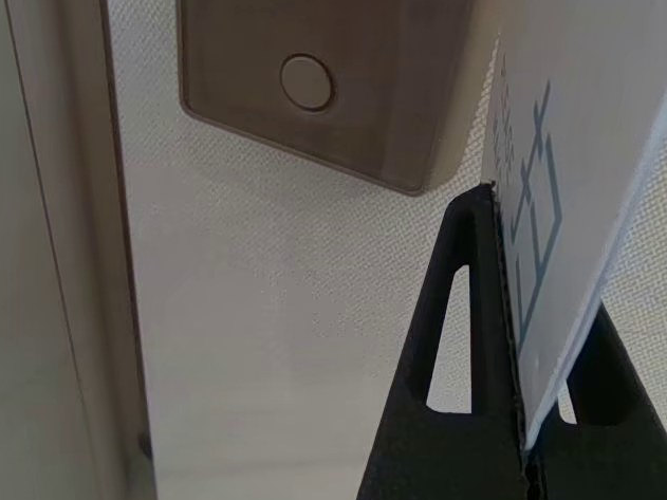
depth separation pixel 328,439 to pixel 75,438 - 58.7 centimeters
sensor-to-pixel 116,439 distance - 91.1 centimeters
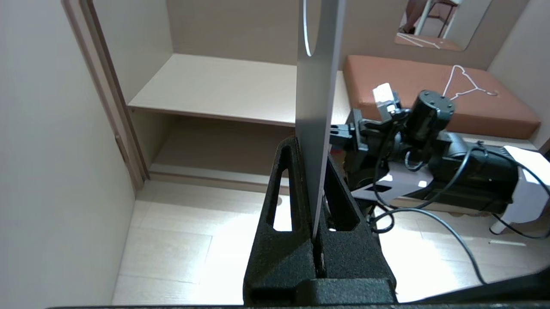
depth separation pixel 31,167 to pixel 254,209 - 63.8 centimeters
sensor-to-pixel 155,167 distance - 130.6 centimeters
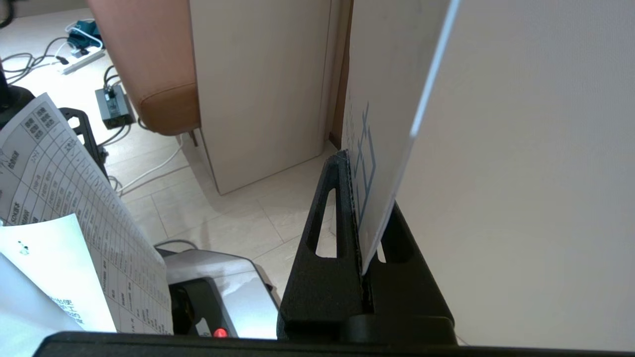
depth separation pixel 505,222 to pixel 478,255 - 8.6 centimeters
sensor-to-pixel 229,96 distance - 86.3 centimeters
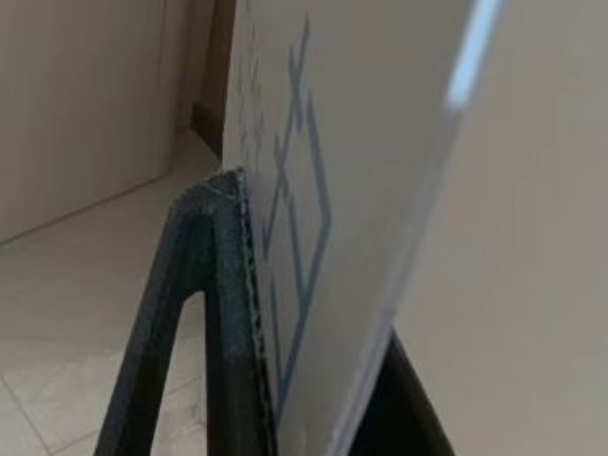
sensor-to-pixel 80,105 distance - 107.6 centimeters
